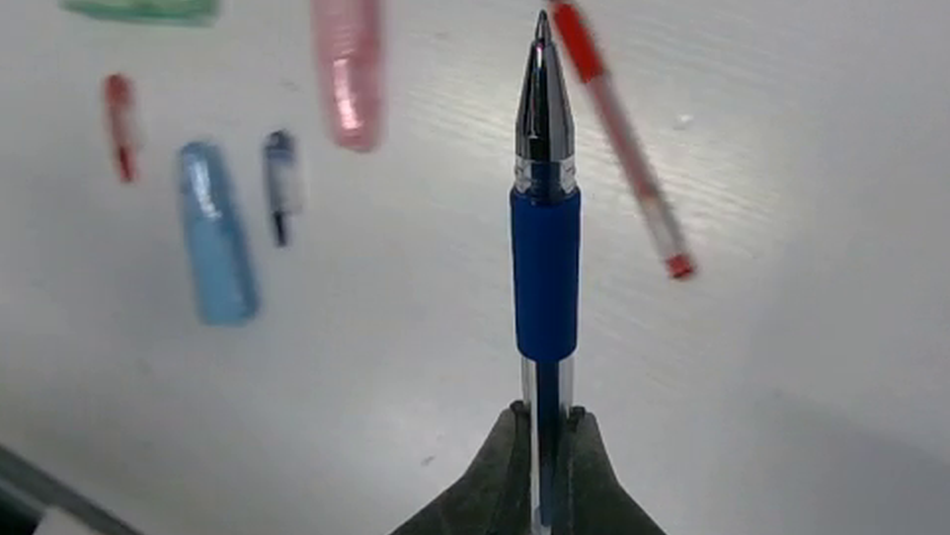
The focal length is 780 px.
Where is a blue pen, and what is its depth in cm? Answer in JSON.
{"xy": [544, 196], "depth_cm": 11.3}
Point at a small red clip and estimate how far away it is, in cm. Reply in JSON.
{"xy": [117, 89], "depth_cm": 37.2}
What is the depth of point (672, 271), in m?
0.29
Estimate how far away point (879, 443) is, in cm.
27.6
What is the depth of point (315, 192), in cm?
34.3
